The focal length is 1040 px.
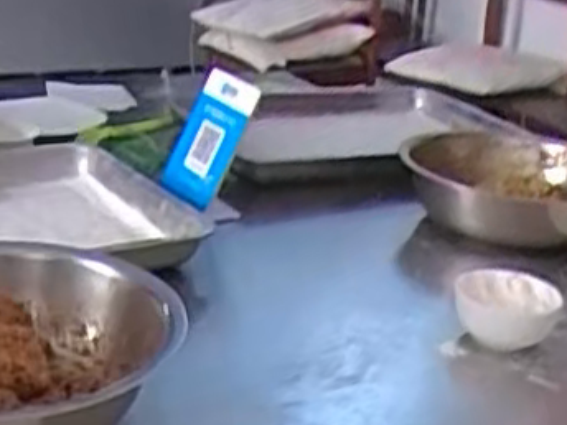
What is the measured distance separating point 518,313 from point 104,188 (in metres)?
0.539

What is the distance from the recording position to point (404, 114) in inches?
71.33

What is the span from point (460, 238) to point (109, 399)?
2.238 ft

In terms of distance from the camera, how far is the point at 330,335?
3.325 feet

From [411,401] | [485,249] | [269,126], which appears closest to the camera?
[411,401]

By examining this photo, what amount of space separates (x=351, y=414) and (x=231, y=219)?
476mm

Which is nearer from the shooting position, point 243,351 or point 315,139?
point 243,351

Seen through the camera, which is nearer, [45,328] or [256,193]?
[45,328]

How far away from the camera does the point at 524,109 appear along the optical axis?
2779mm

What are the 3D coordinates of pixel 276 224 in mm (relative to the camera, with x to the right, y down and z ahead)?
(-10, 16, 1364)

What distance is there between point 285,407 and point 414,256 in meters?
0.410

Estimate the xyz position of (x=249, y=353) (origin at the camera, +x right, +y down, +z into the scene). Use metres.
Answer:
(-0.032, 0.132, 0.978)

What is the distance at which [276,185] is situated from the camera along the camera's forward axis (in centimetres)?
144.5

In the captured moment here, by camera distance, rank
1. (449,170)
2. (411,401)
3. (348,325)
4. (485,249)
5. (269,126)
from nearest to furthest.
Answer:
1. (411,401)
2. (348,325)
3. (485,249)
4. (449,170)
5. (269,126)

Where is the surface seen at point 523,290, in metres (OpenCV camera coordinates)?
(0.240, 0.078, 1.049)

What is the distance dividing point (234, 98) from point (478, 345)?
451 millimetres

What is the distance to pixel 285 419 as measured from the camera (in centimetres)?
87.1

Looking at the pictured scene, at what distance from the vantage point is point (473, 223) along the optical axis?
48.42 inches

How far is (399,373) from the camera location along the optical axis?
3.148ft

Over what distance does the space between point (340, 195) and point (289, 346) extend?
1.650 feet

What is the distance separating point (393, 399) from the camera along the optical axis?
925 millimetres

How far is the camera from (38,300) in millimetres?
945

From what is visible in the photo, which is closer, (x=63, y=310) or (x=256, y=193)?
(x=63, y=310)
